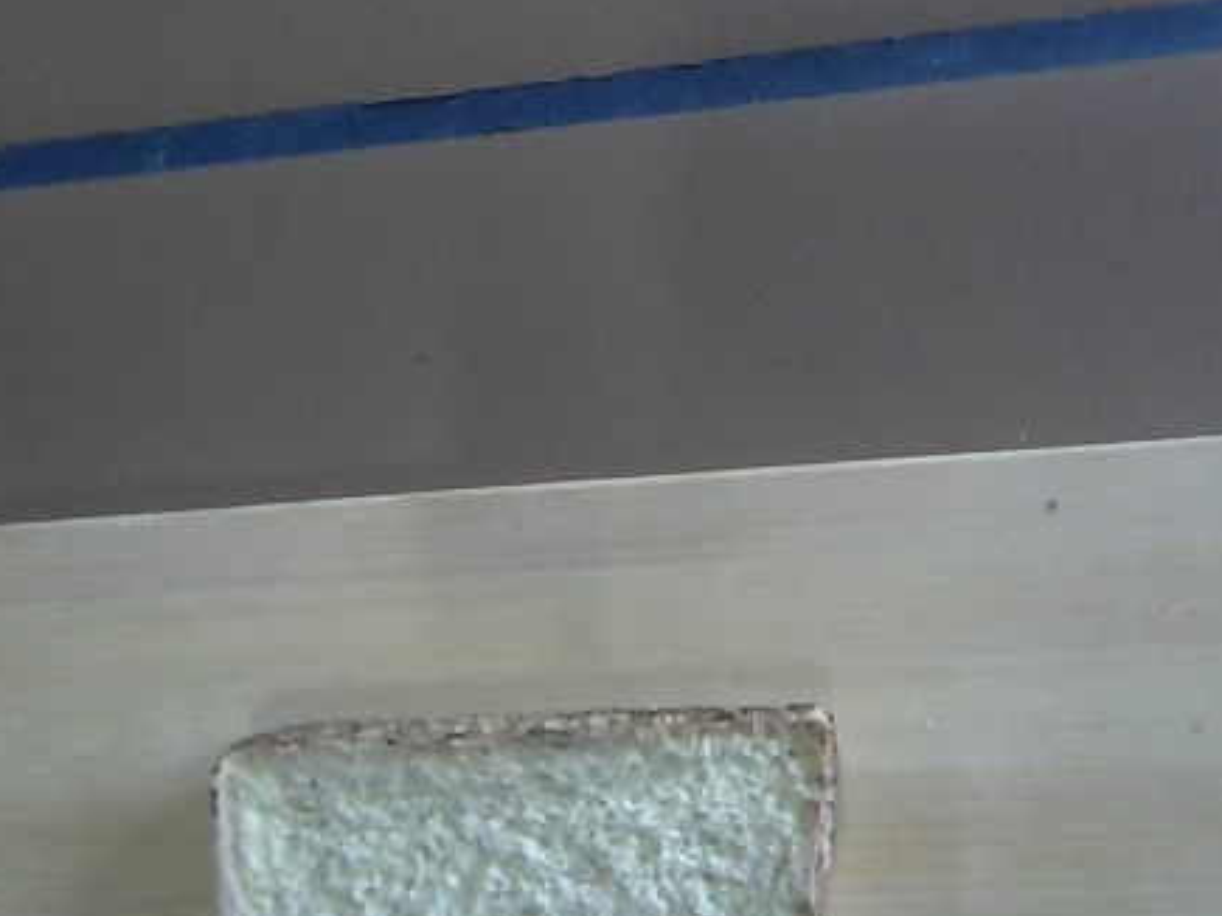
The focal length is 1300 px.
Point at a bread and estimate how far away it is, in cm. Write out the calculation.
Location: (695, 824)
Opposite edges: (220, 876), (821, 876)
Span in the image = 821 - 220 = 601 px
Actual span ≈ 10.6 cm
Depth = focal length × actual span / span in the image = 1300 × 10.6 / 601 = 22.9 cm
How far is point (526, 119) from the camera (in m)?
0.268
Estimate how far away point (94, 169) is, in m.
0.282
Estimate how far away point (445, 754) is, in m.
0.228
